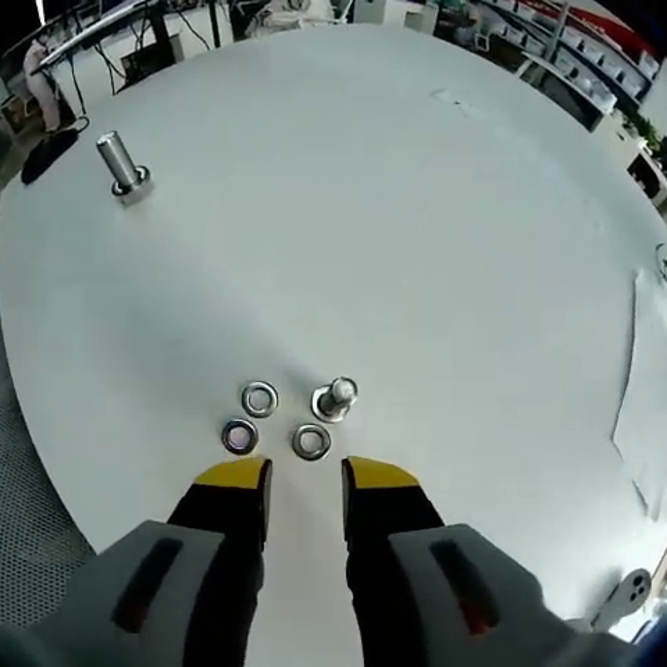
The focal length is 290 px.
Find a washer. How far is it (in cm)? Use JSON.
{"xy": [316, 430], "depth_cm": 14.4}
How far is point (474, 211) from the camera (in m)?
0.192
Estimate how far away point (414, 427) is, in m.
0.142
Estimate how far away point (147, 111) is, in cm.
27.4
